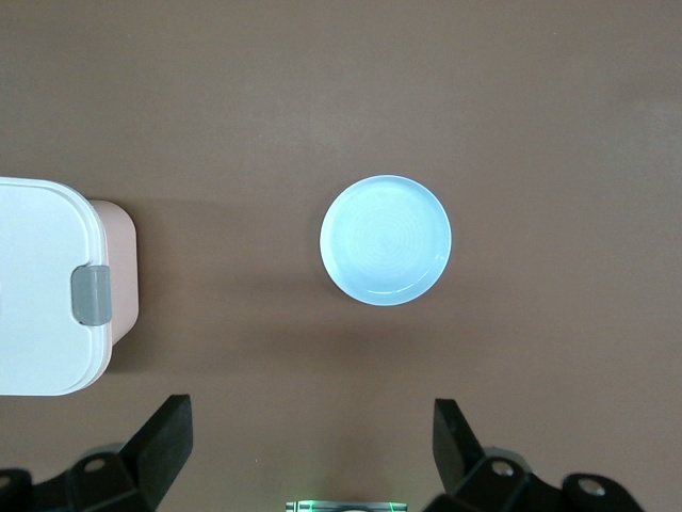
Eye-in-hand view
Which side of the frame should the arm head for if it wants to avoid the box located at (44, 288): left or right? right
Relative to the box located at (44, 288), is steering to the right a move away from or toward it? away from
